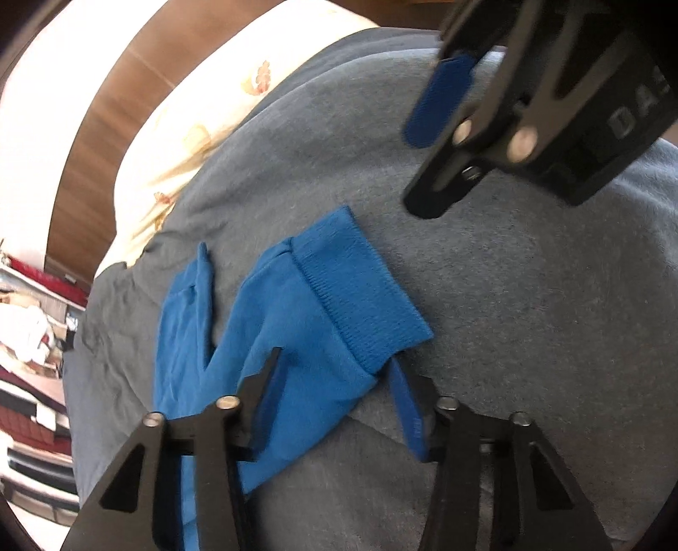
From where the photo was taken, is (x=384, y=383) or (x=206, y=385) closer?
(x=384, y=383)

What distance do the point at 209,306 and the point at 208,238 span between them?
0.083 m

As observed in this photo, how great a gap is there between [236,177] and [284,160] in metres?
0.063

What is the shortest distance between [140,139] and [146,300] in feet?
1.053

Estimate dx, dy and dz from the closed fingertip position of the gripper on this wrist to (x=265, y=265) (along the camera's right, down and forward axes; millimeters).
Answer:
(-39, -47, 8)

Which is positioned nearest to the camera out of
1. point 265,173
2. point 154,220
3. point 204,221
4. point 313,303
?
point 313,303

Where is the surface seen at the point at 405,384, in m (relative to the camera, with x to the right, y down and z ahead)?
(0.025, 0.035, 0.089)

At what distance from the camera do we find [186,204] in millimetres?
265

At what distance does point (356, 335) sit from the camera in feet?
0.368

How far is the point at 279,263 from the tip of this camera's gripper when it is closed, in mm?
56

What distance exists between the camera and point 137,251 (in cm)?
41.6

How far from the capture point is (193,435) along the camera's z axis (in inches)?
2.48

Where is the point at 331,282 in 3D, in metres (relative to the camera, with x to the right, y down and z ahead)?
(-0.002, -0.003, 0.121)

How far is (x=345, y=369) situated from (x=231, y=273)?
130mm

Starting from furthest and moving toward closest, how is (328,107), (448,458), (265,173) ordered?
(265,173)
(328,107)
(448,458)

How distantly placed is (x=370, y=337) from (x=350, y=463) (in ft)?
0.232

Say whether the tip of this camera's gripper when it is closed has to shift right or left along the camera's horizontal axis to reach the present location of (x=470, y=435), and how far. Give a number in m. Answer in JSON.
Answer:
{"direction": "right", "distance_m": 0.039}

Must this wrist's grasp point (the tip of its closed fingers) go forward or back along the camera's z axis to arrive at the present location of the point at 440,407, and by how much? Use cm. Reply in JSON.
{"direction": "back", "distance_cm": 5.6}

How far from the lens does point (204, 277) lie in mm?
215

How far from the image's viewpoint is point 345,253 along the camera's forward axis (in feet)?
0.401

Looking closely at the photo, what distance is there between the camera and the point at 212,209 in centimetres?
24.2

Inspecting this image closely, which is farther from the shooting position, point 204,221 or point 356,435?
point 204,221

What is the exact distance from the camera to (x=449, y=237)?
111mm

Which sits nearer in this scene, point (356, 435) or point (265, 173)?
point (356, 435)

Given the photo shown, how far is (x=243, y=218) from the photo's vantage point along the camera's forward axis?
0.217 meters

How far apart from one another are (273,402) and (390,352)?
52 millimetres

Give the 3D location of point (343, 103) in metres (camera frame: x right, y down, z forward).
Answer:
(0.005, -0.125, 0.144)
